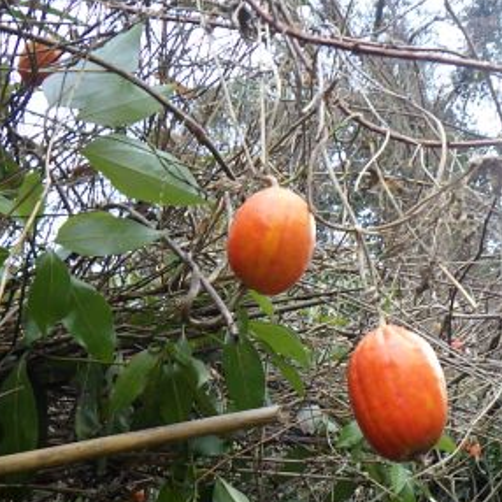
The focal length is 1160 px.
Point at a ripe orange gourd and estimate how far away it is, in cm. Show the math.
Position in the image: (397, 392)
Edge pixels: (383, 325), (411, 457)
Size in the image = √((411 − 383)² + (457 − 325)²) = 135 px
Actual size ≈ 7.3 cm
Depth = focal length × actual size ÷ size in the image = 1160 × 7.3 ÷ 135 = 62.7 cm
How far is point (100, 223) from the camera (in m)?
0.73
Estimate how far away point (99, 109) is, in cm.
76.5
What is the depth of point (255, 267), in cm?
64.9
